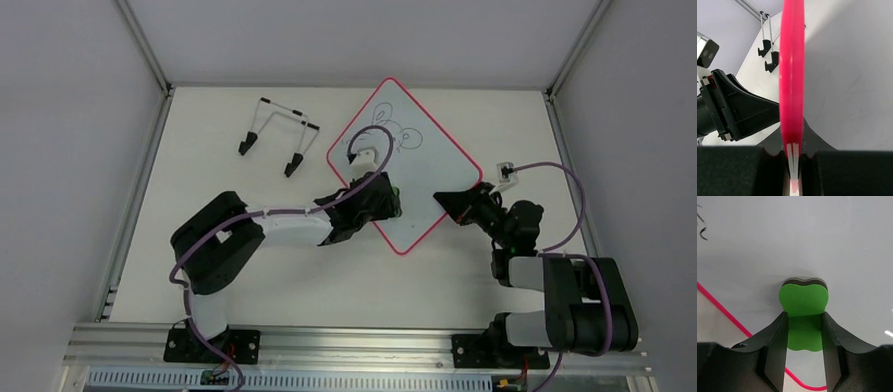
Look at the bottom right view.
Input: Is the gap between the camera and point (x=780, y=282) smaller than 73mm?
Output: No
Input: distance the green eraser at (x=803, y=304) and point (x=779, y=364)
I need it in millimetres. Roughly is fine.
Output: Looks like 55mm.
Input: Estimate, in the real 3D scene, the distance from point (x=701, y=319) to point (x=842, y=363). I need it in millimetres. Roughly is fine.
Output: The distance is about 154mm.
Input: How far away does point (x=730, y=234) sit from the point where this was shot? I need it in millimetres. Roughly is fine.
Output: About 143mm.
